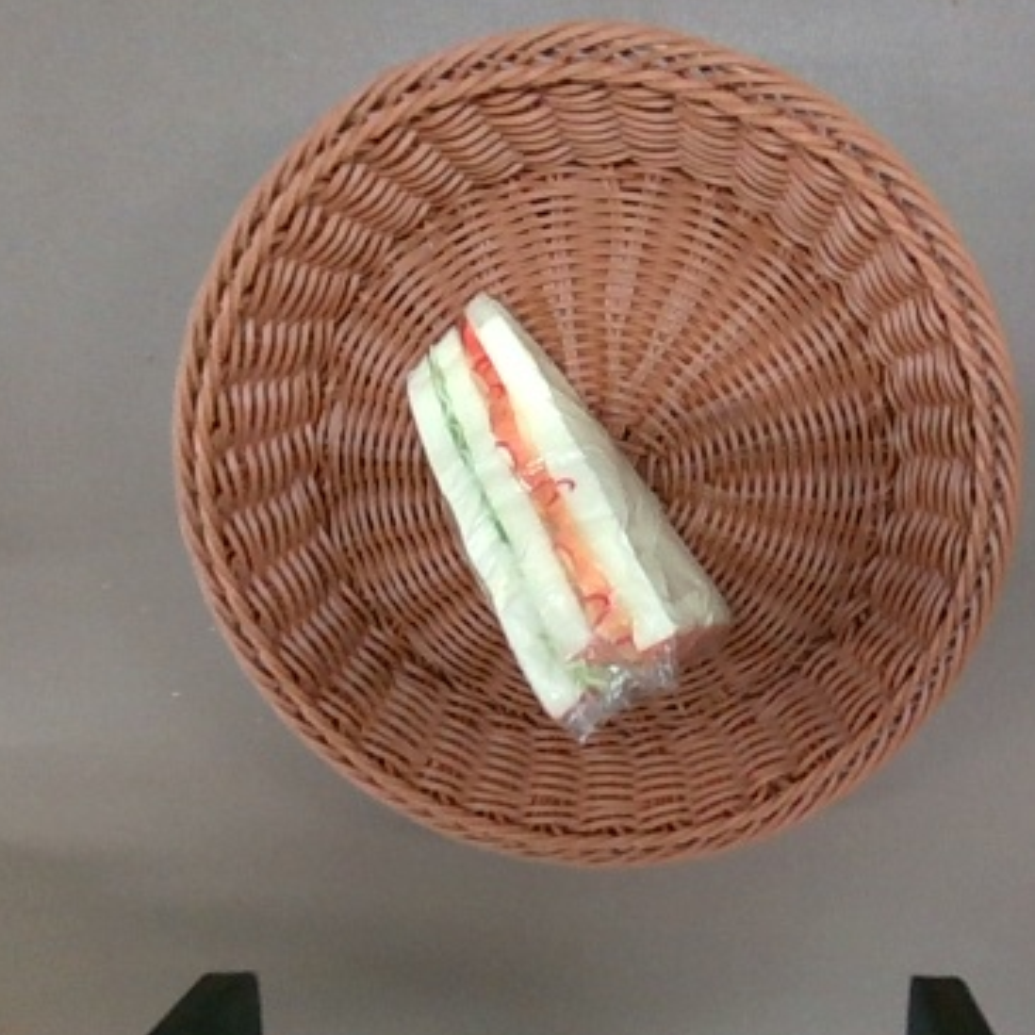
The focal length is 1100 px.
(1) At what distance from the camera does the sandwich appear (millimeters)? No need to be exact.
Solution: 341
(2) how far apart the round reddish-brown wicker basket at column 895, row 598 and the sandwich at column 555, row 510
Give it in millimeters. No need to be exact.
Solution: 145
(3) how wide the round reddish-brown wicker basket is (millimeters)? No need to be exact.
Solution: 290
